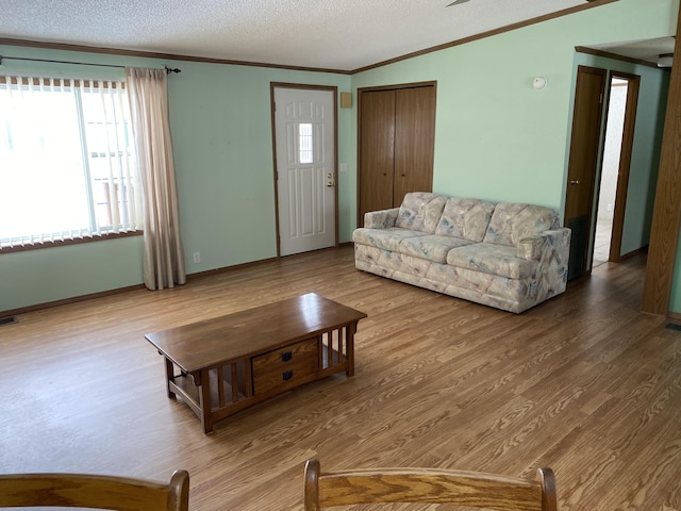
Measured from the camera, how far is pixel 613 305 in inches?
174

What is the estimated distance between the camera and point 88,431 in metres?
2.62

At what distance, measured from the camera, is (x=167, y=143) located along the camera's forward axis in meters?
4.82

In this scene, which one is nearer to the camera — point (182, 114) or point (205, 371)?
point (205, 371)

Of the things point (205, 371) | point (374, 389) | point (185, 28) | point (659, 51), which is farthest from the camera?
point (659, 51)

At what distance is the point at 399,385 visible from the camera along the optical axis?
3070 millimetres

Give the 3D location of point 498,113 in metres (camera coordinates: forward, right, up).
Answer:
(5.00, 1.59, 1.43)

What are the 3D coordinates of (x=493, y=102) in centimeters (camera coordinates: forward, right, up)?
(503, 155, 155)

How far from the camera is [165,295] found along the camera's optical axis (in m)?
4.85

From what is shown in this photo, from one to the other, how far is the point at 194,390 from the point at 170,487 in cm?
200

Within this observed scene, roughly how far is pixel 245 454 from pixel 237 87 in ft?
13.5

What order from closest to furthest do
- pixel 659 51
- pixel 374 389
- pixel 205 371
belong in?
pixel 205 371, pixel 374 389, pixel 659 51

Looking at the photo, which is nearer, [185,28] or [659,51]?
[185,28]

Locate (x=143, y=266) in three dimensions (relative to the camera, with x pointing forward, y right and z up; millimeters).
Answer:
(5004, -1989, -113)

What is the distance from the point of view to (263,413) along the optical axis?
9.17ft

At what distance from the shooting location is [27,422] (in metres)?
2.70

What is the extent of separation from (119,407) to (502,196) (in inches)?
156

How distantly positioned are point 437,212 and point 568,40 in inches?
78.3

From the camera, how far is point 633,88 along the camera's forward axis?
5207 millimetres

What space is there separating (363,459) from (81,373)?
2031mm

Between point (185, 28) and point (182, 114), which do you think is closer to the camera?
point (185, 28)

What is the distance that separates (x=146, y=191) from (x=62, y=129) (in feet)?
2.82

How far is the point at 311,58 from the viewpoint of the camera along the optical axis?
5539mm
